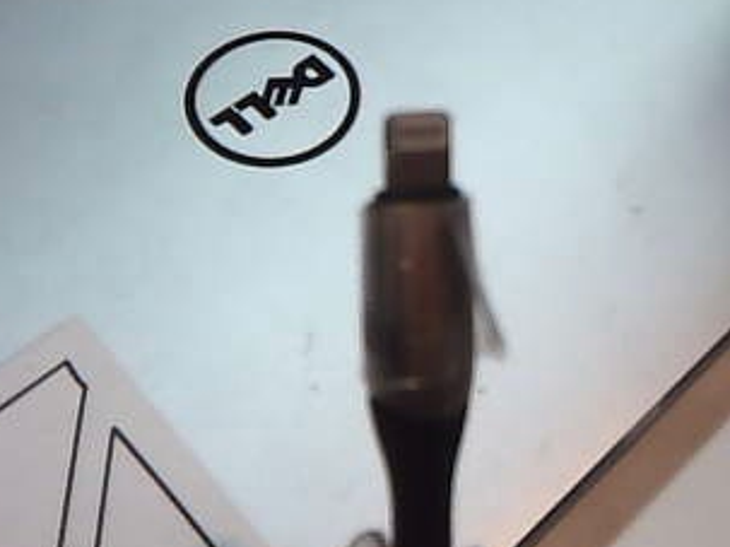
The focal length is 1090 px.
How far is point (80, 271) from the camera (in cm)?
22.8
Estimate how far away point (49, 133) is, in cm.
24.6
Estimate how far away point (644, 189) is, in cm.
25.2
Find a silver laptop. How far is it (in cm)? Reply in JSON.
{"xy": [85, 80], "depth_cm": 25.5}
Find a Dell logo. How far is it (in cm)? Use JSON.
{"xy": [273, 97], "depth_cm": 25.8}
